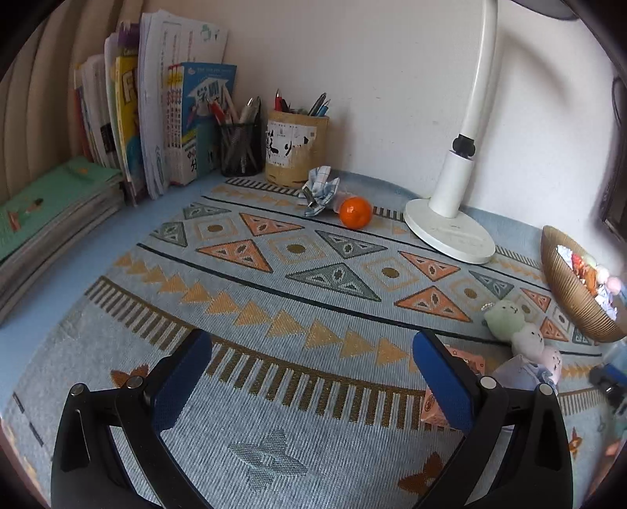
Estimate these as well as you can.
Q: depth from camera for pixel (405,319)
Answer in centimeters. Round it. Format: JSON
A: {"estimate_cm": 18}
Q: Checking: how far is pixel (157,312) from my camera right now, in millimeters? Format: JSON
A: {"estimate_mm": 153}
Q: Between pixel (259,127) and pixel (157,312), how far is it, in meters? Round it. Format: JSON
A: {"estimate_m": 0.32}
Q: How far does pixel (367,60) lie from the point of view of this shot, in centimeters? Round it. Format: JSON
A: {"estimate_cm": 26}
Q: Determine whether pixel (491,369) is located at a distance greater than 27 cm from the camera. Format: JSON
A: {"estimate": false}
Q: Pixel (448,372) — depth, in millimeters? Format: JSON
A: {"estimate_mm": 71}
